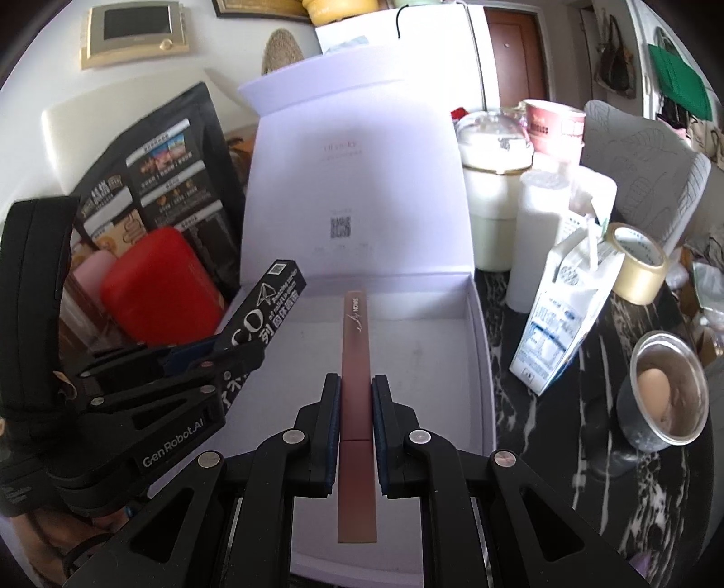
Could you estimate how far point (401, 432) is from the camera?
0.258 feet

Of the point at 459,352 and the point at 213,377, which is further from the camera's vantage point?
the point at 459,352

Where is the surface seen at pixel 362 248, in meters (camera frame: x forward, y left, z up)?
(0.234, -0.006, 0.051)

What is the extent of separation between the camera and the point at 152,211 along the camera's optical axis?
231 millimetres

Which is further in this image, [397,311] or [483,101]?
[483,101]

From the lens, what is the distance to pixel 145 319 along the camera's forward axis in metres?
0.18

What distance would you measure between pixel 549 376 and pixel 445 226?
0.469ft

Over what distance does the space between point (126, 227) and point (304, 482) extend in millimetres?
331

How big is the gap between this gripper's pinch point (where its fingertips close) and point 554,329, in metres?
0.13

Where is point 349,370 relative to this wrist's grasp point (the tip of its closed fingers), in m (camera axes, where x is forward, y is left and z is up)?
(-0.008, 0.004, 0.009)

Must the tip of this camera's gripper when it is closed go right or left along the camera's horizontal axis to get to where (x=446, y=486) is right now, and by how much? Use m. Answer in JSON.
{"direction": "right", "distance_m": 0.020}

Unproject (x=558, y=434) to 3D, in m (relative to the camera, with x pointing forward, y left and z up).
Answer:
(0.155, -0.154, -0.096)

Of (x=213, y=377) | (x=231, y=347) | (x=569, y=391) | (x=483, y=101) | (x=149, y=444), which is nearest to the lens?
(x=149, y=444)

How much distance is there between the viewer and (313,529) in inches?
5.93

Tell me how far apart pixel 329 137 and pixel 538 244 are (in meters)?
0.22

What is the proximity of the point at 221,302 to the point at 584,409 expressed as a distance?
0.34 meters

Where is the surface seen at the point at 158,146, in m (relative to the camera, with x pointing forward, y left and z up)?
(0.203, 0.210, 0.173)

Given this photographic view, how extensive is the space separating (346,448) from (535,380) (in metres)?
0.16

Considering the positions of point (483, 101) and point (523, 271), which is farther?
point (483, 101)

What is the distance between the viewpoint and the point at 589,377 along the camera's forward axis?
17.5 cm

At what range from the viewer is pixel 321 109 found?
253 mm

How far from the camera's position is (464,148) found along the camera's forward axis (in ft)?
0.68

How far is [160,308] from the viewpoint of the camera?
18.8 centimetres

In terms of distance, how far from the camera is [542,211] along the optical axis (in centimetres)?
16.5

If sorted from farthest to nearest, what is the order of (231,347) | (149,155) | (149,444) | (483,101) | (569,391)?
(483,101), (149,155), (569,391), (231,347), (149,444)

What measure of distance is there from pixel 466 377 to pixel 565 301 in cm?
10.6

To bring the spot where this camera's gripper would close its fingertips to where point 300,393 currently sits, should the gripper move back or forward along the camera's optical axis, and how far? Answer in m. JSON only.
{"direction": "forward", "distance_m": 0.106}
